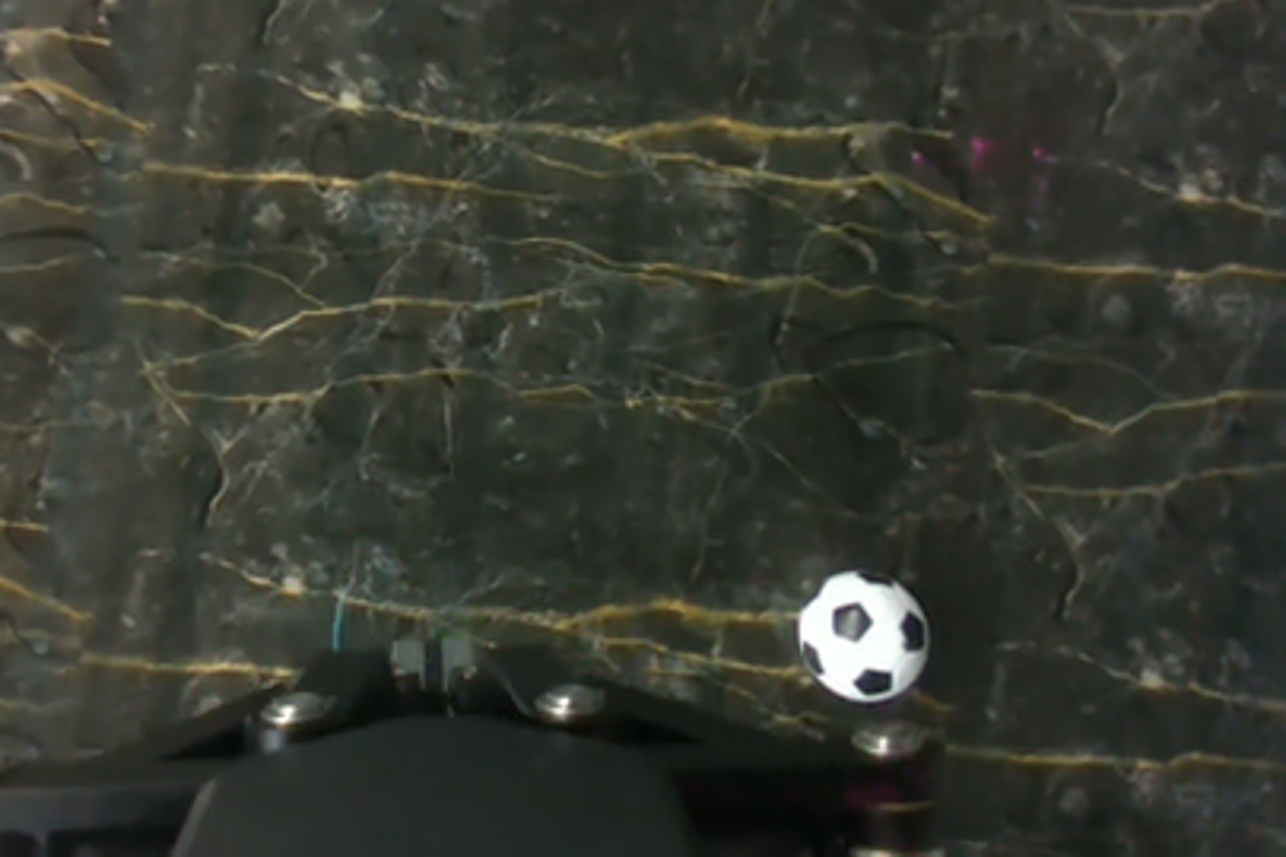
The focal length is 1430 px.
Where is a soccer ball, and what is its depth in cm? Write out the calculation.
Location: (865, 633)
Edge pixels: (821, 681), (909, 594)
Span in pixels = √((909 - 821)² + (681 - 594)²) = 124 px
Real span ≈ 3.5 cm
Distance = focal length × real span / span in pixels = 1430 × 3.5 / 124 = 40.4 cm
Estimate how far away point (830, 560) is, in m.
0.43
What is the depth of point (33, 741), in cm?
42.4
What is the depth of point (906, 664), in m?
0.40
